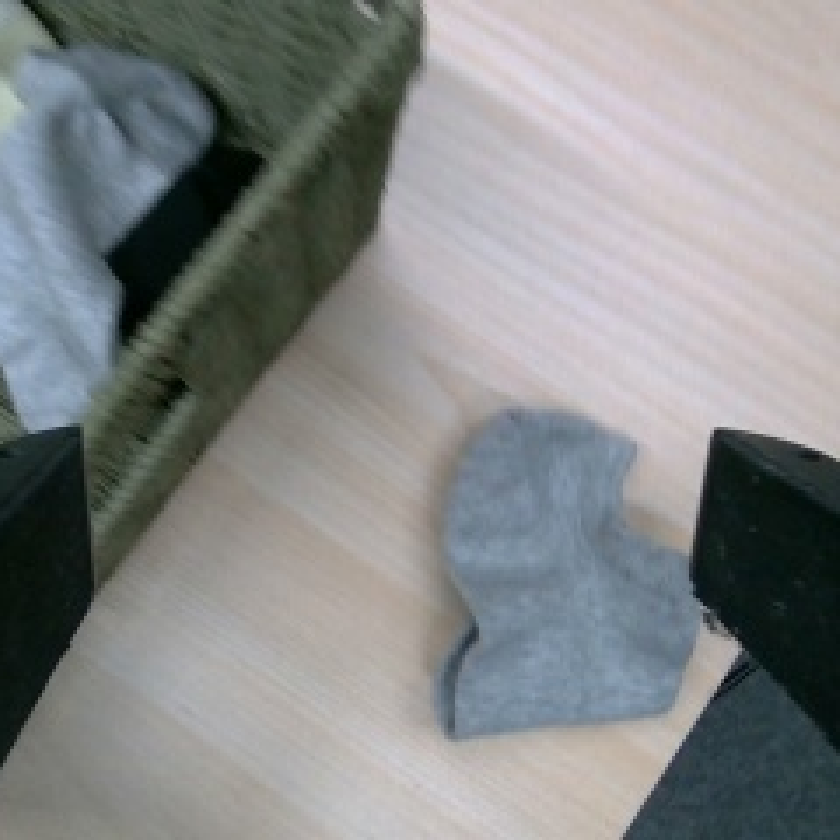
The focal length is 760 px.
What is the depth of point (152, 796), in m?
0.257
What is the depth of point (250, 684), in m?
0.259
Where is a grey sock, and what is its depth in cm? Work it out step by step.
Pixel: (572, 649)
Endpoints: (565, 723), (578, 419)
Apparent size = √((578 - 565)² + (723 - 419)²) = 304 px
Actual size ≈ 10.0 cm
Distance from the camera = focal length × actual size / apparent size = 760 × 10.0 / 304 = 25.0 cm
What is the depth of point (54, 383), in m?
0.228
